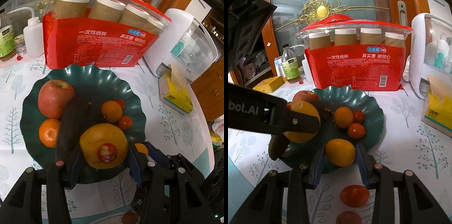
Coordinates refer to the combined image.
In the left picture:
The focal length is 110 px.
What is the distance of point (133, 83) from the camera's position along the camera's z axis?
0.969 ft

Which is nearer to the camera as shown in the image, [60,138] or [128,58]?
[60,138]

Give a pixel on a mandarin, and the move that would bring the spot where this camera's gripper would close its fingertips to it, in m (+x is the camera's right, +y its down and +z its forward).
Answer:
[49, 132], offset (-0.079, -0.012, 0.001)

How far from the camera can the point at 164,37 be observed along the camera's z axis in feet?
0.808

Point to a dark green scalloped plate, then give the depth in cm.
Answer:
(122, 81), 24.6 cm

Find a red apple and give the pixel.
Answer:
[55,98]

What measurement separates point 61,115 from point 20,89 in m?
0.150

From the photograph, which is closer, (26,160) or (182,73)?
(26,160)

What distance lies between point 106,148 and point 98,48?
0.682 ft

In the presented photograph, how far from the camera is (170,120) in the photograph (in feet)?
0.939

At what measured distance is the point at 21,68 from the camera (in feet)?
0.644

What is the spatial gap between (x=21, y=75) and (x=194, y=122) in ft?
2.023

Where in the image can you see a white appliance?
(187, 48)

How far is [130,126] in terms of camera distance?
0.204m

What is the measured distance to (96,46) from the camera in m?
0.198

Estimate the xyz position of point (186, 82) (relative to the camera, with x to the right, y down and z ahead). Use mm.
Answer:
(291, -117, 327)

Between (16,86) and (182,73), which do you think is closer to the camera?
(16,86)

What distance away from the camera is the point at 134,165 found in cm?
8.2

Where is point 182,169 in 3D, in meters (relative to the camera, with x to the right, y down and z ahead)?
(0.060, 0.046, 0.064)

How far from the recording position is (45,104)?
13.6 cm

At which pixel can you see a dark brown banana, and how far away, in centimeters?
(74, 124), 12.4 centimeters

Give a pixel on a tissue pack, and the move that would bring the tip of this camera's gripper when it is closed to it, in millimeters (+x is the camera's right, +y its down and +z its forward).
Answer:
(175, 94), offset (200, -93, 144)

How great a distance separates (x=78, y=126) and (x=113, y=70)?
0.738 ft
